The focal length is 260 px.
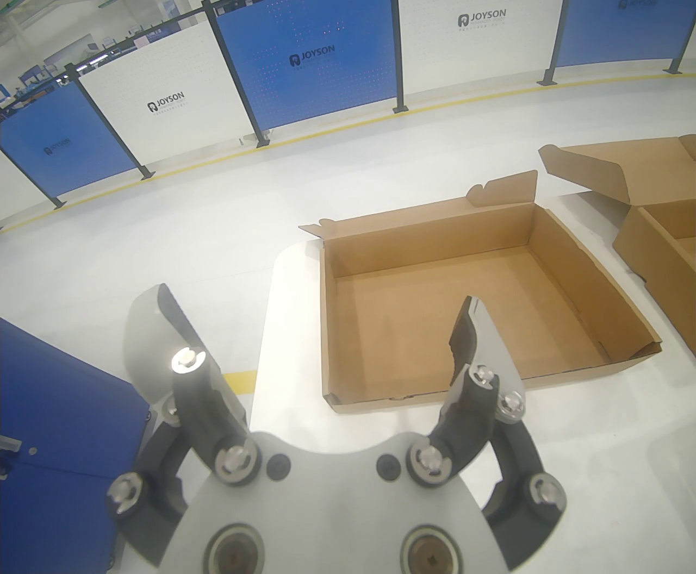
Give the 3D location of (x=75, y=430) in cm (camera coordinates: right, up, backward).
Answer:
(-81.5, -44.6, -74.4)

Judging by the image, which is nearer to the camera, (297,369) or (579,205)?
(297,369)

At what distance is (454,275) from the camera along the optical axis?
38.1cm

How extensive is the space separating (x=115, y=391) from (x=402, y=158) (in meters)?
2.186

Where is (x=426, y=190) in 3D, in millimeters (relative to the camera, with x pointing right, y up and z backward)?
(579, 630, -1680)

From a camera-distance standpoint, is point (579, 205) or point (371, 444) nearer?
point (371, 444)

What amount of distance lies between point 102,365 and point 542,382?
1.818 metres

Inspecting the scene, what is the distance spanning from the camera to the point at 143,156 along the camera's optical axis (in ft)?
9.169

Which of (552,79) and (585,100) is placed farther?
(552,79)

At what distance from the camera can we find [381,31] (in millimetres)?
2063

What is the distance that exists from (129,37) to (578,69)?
4.267m

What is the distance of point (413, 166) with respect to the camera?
1891 mm

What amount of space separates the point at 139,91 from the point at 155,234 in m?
1.493

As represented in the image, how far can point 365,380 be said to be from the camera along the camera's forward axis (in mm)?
310

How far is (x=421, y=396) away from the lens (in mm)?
242

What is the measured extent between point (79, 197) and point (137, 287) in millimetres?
2657

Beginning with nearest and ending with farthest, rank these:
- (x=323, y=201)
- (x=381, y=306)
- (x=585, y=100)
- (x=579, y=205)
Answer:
(x=381, y=306) < (x=579, y=205) < (x=323, y=201) < (x=585, y=100)

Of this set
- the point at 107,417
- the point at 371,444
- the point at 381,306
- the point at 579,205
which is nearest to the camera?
the point at 371,444

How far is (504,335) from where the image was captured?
0.309 metres

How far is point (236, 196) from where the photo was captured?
84.92 inches

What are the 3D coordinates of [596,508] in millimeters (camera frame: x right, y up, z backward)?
(225, -192, -196)

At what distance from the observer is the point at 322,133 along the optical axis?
2.622 m

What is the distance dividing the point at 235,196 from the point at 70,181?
8.298ft
